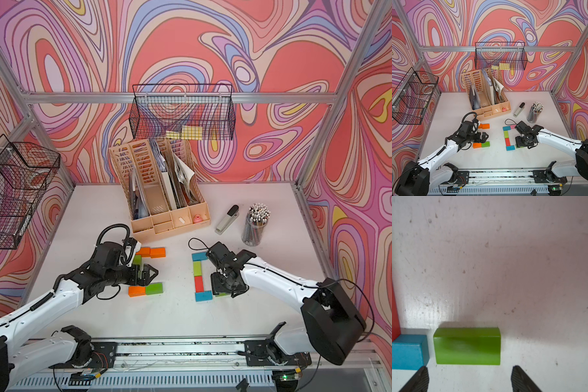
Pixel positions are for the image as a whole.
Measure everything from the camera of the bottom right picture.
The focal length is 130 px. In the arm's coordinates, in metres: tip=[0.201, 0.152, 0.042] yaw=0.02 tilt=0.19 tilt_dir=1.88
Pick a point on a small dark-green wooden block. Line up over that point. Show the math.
Small dark-green wooden block: pixel (466, 346)
Going straight down, the gripper lands at: (474, 353)
Error right in the image ≈ -0.007 m
Error up in the image ≈ 0.006 m
Image right, in the arm's axes = (cos(yaw), sin(yaw)) = (cos(0.02), sin(0.02)) = (1.000, 0.020)
Image up, in the arm's axes = (-sin(yaw), cos(yaw)) = (-0.020, 1.000)
Move = error right × image right + error up × image up = -0.007 × (1.000, 0.020) + 0.006 × (-0.020, 1.000) = (-0.007, 0.006) m
Target = tip + move = (0.201, 0.152) + (-0.007, 0.006) = (0.194, 0.158) m
Length of the move = √((-0.007)² + 0.006²) = 0.009 m
Lined up to begin with (within 0.02 m)? 0.009 < 0.02, so yes
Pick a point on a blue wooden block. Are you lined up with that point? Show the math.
Blue wooden block: pixel (393, 354)
Going straight down, the gripper lands at: (474, 353)
Error right in the image ≈ -0.078 m
Error up in the image ≈ -0.006 m
Image right, in the arm's axes = (cos(yaw), sin(yaw)) = (cos(0.02), sin(0.02)) = (1.000, 0.020)
Image up, in the arm's axes = (-sin(yaw), cos(yaw)) = (-0.020, 1.000)
Move = error right × image right + error up × image up = -0.078 × (1.000, 0.020) + (-0.006) × (-0.020, 1.000) = (-0.078, -0.008) m
Target = tip + move = (0.201, 0.152) + (-0.078, -0.008) = (0.123, 0.144) m
Length of the move = √((-0.078)² + (-0.008)²) = 0.078 m
Lined up (within 0.02 m)? 0.078 ≥ 0.02, so no
